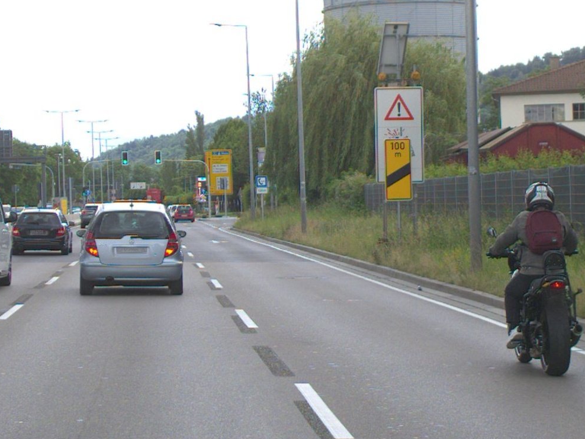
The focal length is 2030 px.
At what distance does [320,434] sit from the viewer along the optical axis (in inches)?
527

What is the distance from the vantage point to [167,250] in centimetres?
3319

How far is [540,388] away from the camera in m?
16.9

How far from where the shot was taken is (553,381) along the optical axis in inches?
686

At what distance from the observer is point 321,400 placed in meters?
15.6

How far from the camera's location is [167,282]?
33482 mm

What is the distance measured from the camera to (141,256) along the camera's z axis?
33172 mm
